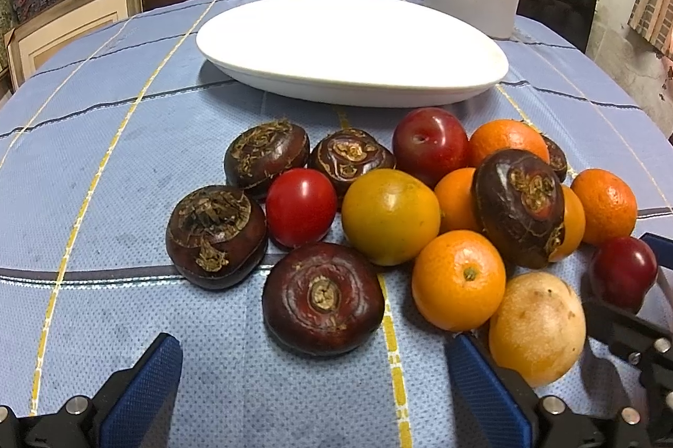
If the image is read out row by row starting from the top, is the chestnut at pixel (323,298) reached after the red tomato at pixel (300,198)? Yes.
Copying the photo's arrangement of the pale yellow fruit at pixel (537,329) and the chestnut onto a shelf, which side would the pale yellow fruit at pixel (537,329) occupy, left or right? Right.
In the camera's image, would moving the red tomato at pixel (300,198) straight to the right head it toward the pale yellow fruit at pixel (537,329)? Yes.
